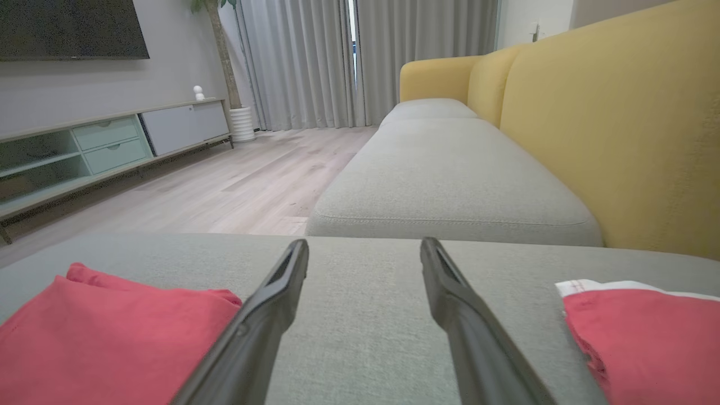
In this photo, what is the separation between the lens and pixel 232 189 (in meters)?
1.745

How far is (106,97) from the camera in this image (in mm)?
1921

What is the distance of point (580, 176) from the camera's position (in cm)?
58.0

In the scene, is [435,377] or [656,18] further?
[656,18]

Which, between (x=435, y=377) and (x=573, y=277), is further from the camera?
(x=573, y=277)

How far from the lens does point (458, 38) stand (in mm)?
2921

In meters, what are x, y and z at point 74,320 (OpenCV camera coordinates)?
(-0.202, 0.068, 0.186)

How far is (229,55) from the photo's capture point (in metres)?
3.047

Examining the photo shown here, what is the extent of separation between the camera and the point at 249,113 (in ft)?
10.158

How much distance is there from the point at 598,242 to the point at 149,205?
2009 millimetres

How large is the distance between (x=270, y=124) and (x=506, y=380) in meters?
4.188

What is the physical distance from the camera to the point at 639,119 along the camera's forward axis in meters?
0.421

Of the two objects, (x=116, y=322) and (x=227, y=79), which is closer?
(x=116, y=322)

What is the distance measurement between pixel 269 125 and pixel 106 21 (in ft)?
6.717

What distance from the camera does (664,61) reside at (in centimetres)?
37.6

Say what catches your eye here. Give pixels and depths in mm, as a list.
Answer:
- garment [106, 338]: 176 mm

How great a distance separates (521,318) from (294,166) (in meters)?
2.042

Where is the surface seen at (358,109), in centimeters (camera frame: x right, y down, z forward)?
(-3.4, -144.6, 346.5)
